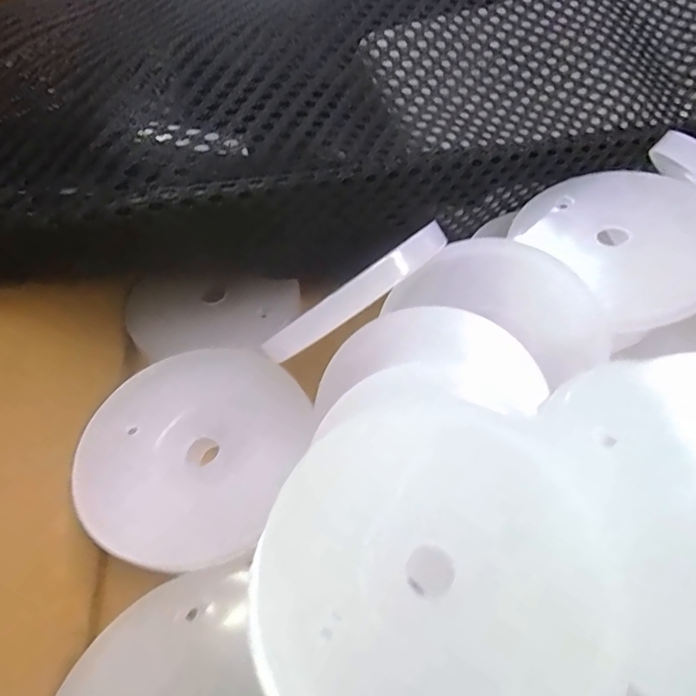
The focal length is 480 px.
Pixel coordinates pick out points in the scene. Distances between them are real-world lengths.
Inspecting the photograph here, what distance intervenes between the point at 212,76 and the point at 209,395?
0.078 m

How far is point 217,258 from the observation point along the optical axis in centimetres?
13.4

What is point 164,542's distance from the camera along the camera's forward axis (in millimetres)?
98

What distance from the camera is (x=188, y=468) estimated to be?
108 mm

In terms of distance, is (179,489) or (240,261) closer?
(179,489)

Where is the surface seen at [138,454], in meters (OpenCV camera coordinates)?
(-0.048, 0.025, 0.110)

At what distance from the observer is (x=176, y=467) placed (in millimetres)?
108

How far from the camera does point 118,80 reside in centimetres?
11.4

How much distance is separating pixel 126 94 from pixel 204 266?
45mm

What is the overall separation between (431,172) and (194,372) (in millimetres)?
77

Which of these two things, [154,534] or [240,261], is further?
[240,261]

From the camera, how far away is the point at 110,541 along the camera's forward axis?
0.098 meters

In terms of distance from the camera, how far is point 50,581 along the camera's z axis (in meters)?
0.092

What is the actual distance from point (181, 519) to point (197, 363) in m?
0.038

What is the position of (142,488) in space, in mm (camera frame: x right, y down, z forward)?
(-45, 31, 105)

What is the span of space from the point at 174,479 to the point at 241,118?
0.085 meters

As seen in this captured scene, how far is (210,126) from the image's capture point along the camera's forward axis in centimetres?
11.3

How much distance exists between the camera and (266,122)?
114 mm

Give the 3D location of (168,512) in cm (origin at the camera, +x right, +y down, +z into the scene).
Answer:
(-3.9, 3.5, 10.2)
